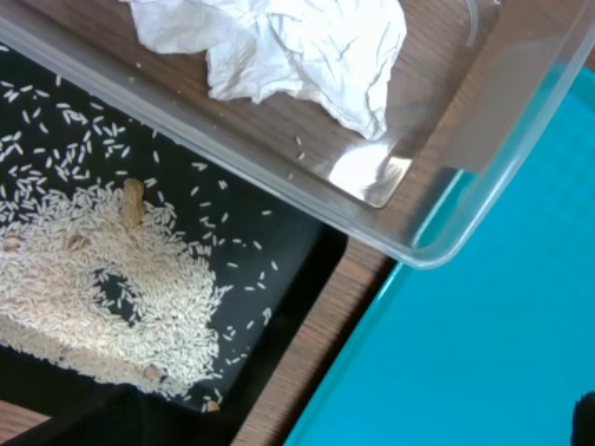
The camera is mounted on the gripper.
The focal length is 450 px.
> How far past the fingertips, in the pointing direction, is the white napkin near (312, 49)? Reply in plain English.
Looking down the gripper's axis, the fingertips are behind the white napkin near (312, 49) by 217 millimetres.
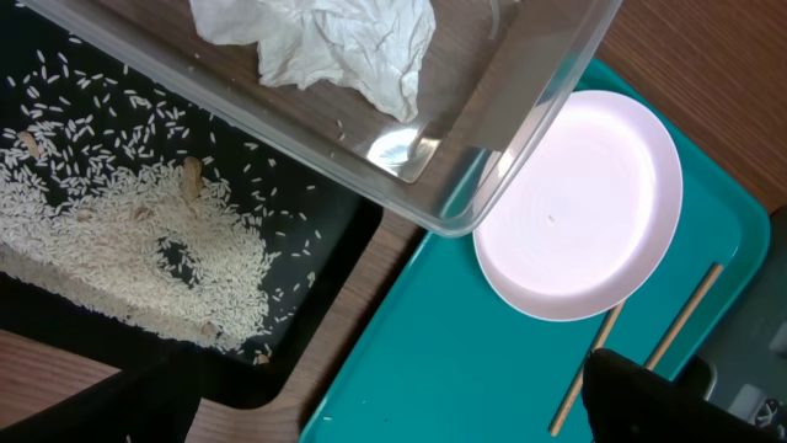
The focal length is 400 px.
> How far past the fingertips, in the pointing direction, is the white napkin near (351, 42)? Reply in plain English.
Looking down the gripper's axis, the fingertips are behind the white napkin near (351, 42) by 217 millimetres.
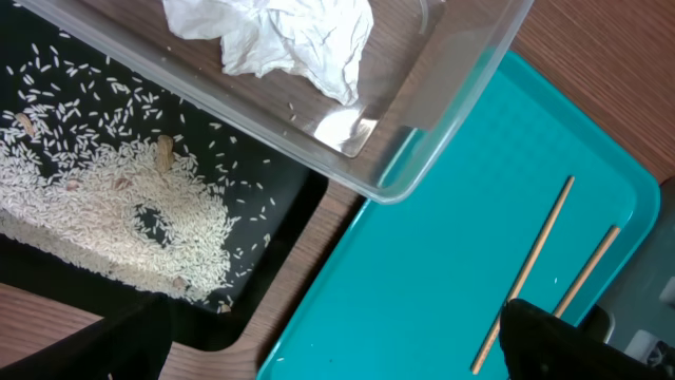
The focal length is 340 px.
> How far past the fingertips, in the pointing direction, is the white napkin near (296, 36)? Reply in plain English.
Looking down the gripper's axis, the fingertips are behind the white napkin near (296, 36) by 216 millimetres.
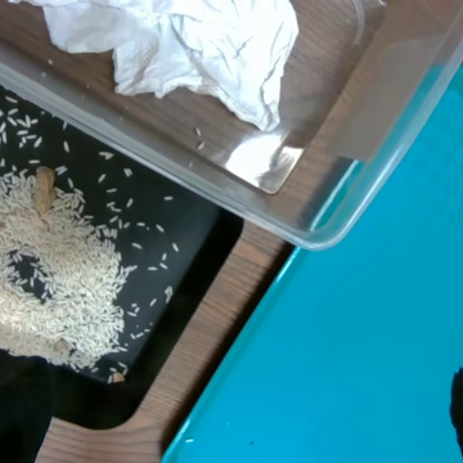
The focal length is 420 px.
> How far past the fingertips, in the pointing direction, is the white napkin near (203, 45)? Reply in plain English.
Looking down the gripper's axis, the fingertips are behind the white napkin near (203, 45) by 216 millimetres.
